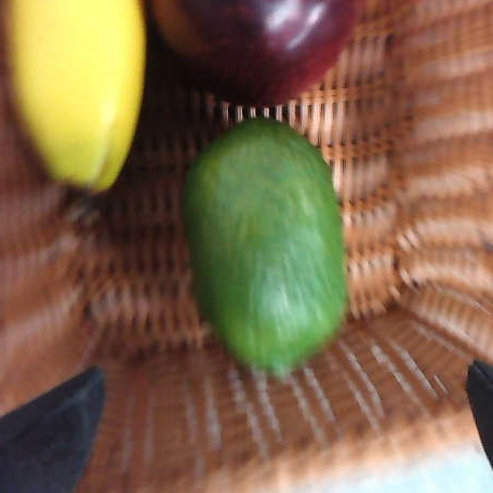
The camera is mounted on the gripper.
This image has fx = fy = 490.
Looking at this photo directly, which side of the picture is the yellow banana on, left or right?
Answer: left
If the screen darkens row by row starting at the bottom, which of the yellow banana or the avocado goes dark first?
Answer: the avocado
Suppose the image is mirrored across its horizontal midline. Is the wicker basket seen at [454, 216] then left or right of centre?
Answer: right
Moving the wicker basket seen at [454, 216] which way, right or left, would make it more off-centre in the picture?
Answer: right
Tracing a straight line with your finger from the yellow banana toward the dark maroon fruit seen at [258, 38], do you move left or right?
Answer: right
